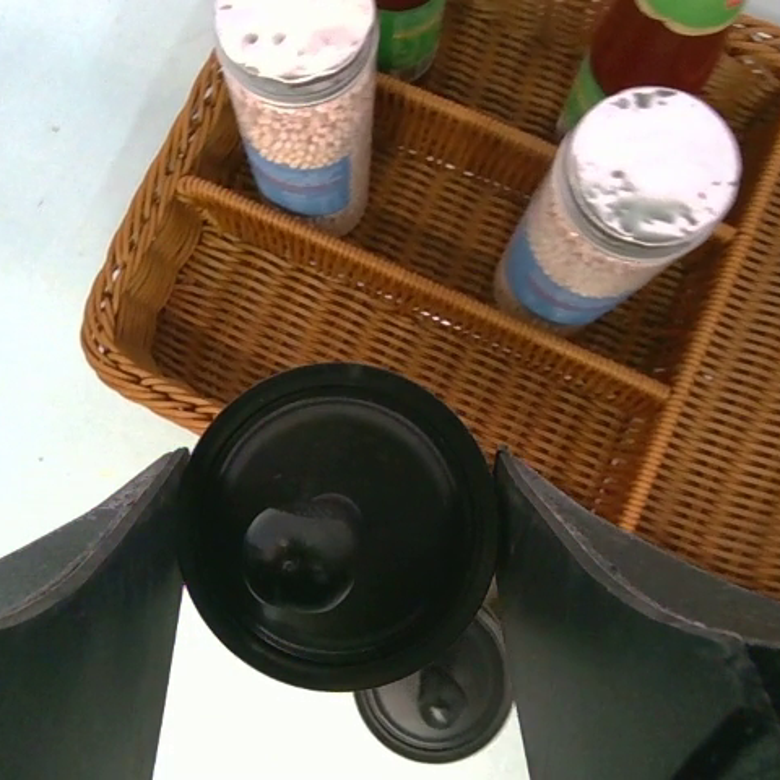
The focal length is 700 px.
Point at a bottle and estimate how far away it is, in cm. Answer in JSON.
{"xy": [632, 199], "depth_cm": 23.1}
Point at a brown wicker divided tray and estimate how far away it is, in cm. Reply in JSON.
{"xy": [761, 415], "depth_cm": 36.4}
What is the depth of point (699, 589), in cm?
8.0
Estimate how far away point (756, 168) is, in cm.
33.8
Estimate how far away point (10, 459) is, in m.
0.39
